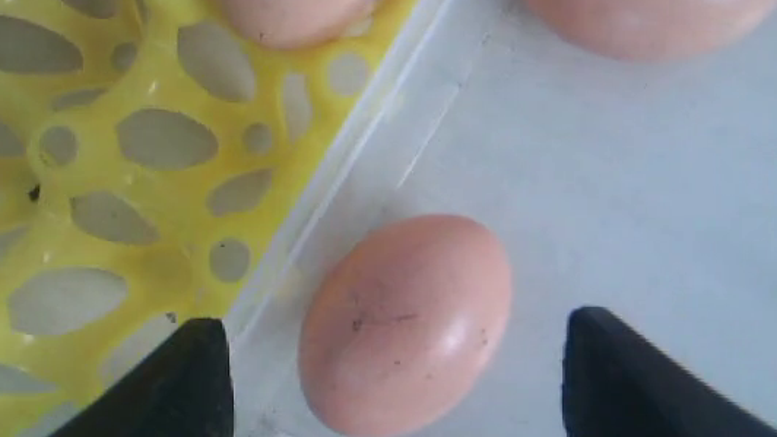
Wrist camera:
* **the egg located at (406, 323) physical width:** 4.3 cm
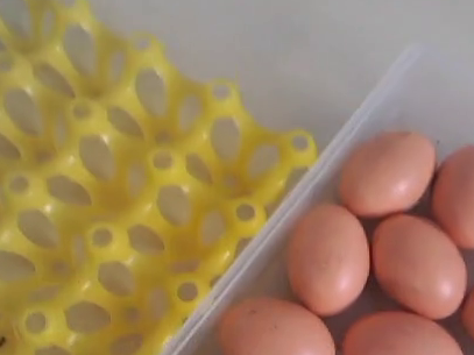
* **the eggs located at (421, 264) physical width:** 5.4 cm
